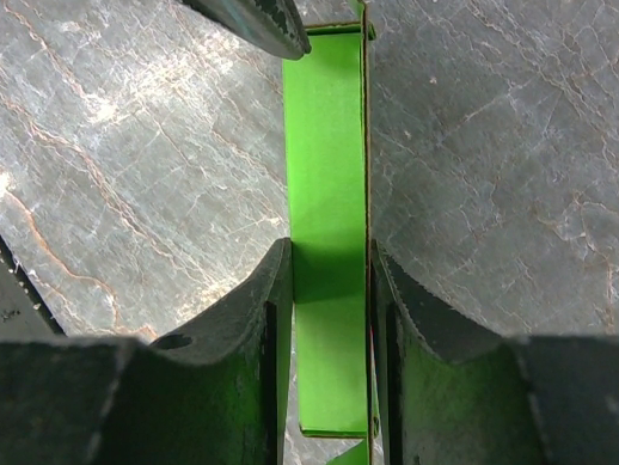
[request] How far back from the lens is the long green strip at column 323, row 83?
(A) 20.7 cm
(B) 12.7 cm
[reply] (B)
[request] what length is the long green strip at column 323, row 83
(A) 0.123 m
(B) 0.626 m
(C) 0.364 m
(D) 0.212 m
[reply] (A)
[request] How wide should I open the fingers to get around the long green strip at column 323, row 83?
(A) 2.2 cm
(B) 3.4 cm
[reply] (A)
